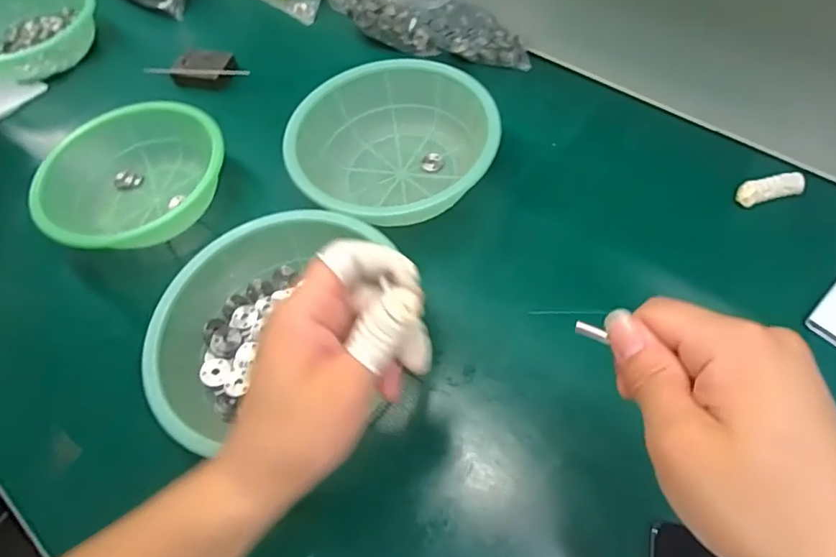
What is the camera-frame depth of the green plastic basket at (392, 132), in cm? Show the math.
Edges: (282, 140), (501, 140)
Actual size across the line of sight ≈ 20.6 cm
Size in pixels = 501 - 282 = 219 px
Focal length ≈ 540 px
Distance from the camera = focal length * actual size / size in pixels = 540 * 20.6 / 219 = 50.8 cm
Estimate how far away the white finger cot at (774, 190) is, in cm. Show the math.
Edges: (734, 199), (805, 180)
Actual size across the line of sight ≈ 6.6 cm
Size in pixels = sqrt((805 - 734)^2 + (199 - 180)^2) = 73 px
Distance from the camera = focal length * actual size / size in pixels = 540 * 6.6 / 73 = 48.8 cm
